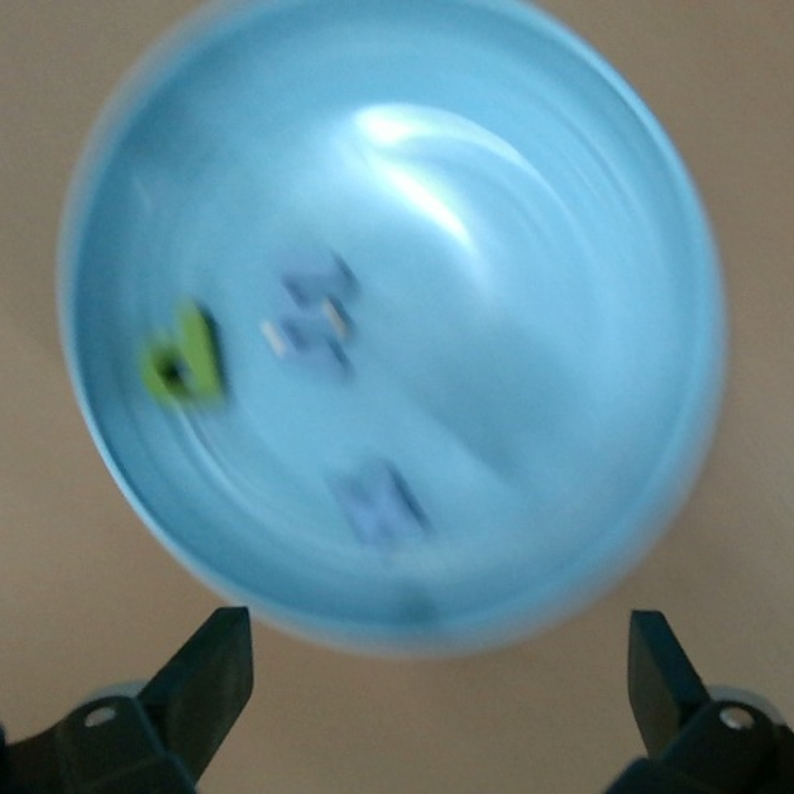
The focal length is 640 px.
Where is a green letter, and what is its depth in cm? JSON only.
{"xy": [182, 358], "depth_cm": 21.5}
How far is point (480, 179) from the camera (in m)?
0.20
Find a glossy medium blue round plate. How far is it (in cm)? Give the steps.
Pixel: (607, 248)
Opposite edges: (63, 326), (725, 326)
Size in the image = 725 − 63 = 662 px
Real size ≈ 20.1 cm
Distance from the camera = focal length × real size ÷ size in the image = 640 × 20.1 ÷ 662 = 19.4 cm
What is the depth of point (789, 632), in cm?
22.1
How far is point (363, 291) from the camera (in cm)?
21.0
